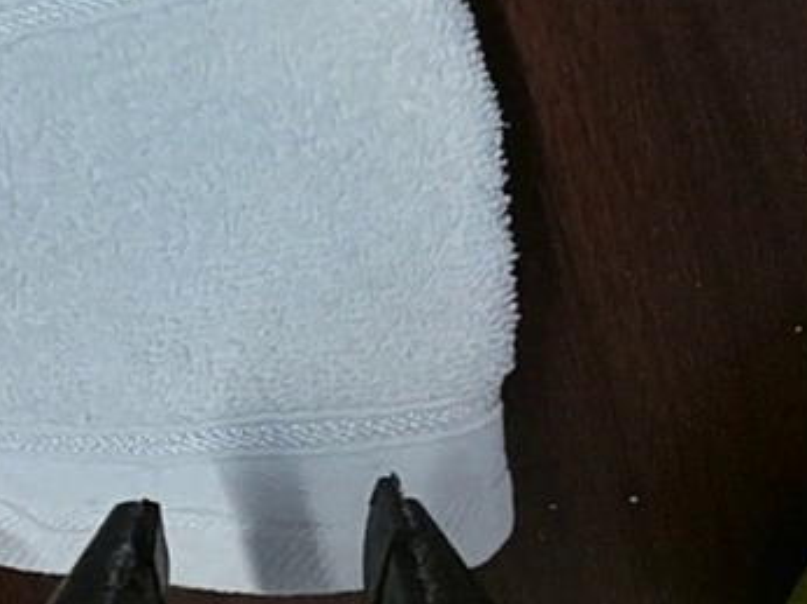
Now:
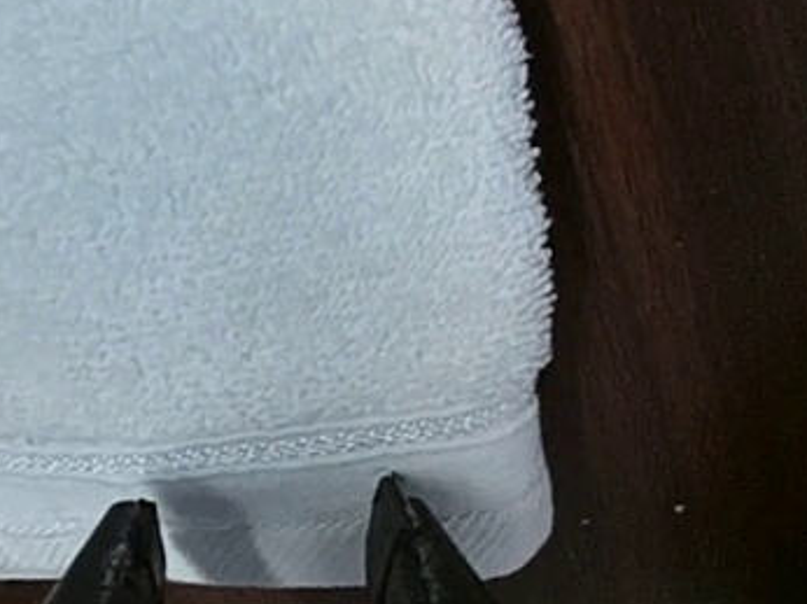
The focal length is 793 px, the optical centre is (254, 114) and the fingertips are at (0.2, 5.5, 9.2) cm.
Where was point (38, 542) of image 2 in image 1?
[68, 536]
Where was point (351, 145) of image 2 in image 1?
[364, 187]
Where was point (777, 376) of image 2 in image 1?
[716, 387]
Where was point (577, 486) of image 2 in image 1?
[542, 476]
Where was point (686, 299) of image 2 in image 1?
[636, 319]
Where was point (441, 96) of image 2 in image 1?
[434, 152]
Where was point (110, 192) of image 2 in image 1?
[180, 215]
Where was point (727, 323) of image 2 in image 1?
[670, 340]
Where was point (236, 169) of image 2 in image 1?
[276, 201]
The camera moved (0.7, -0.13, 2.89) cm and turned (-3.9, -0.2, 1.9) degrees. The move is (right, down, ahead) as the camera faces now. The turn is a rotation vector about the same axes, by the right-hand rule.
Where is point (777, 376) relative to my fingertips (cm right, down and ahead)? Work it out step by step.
Same point in image 1: (716, 387)
Lens distortion: significant, but it mostly cancels in the depth
Without the rotation = (716, 387) rotated by (3.9, 0.2, -1.9) degrees = (718, 313)
Parallax in y = 313 - 376 = -63 px
Pixels from centre = 313 - 114 = 199 px
Depth = (focal length * move down - pixels from centre * move ahead) / parallax = (793 * (-0.13) - 199 * 2.89) / (-63) = (-103.09 - 575.11) / (-63) = -678.2 / (-63) = 10.8 cm
Right of the camera: about 8.8 cm
Down from the camera: about 4.4 cm
From the fingertips = (right, down, depth) - fingertips = (8.8, 4.4, 10.8) - (0.2, 5.5, 9.2) = (8.6, -1.1, 1.6) cm
Between the fingers? no
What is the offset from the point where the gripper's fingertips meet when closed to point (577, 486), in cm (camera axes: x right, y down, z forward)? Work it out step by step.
Same point in image 1: (542, 476)
Lens distortion: significant, but it mostly cancels in the depth
Without the rotation = (542, 476) rotated by (3.9, 0.2, -1.9) degrees = (548, 404)
Parallax in y = 404 - 486 = -82 px
Pixels from centre = 404 - 114 = 290 px
Depth = (focal length * move down - pixels from centre * move ahead) / parallax = (793 * (-0.13) - 290 * 2.89) / (-82) = (-103.09 - 838.1) / (-82) = -941.19 / (-82) = 11.5 cm
Right of the camera: about 5.4 cm
Down from the camera: about 6.2 cm
From the fingertips = (right, down, depth) - fingertips = (5.4, 6.2, 11.5) - (0.2, 5.5, 9.2) = (5.2, 0.7, 2.3) cm
Between the fingers? no
